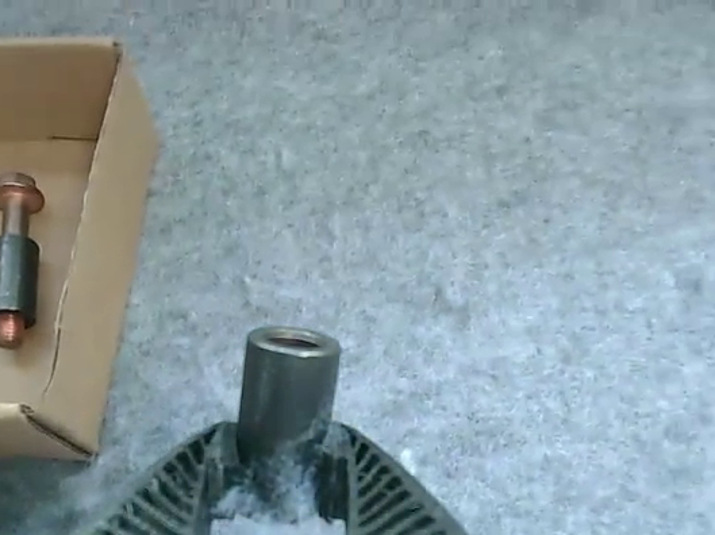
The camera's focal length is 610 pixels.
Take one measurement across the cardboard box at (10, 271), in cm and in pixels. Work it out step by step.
Real span: about 15.8 cm
Opposite edges: (10, 39), (10, 454)
Apparent span = 454 - 39 = 415 px
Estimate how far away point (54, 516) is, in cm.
21.0
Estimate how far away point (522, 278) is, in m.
0.239
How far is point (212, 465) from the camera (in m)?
0.112
